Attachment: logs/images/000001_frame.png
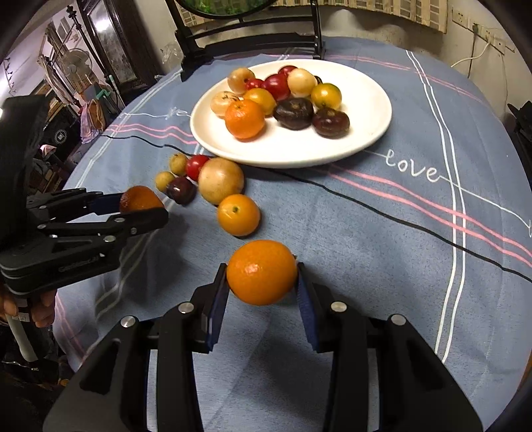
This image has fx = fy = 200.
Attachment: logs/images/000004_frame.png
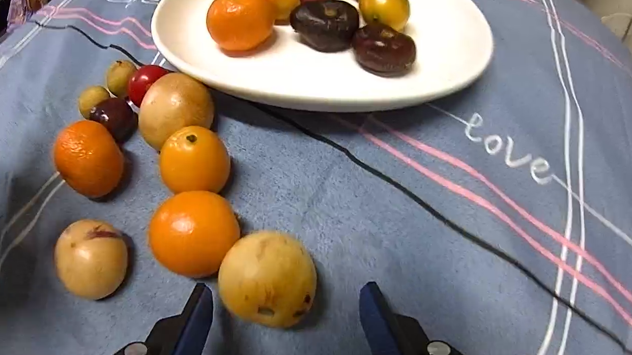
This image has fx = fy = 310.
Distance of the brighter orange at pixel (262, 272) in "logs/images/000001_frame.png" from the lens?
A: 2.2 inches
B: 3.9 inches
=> B
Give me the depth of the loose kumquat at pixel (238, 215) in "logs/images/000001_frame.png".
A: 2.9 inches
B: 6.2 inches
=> B
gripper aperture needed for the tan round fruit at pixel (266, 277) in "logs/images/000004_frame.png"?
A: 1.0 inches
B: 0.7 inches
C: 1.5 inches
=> C
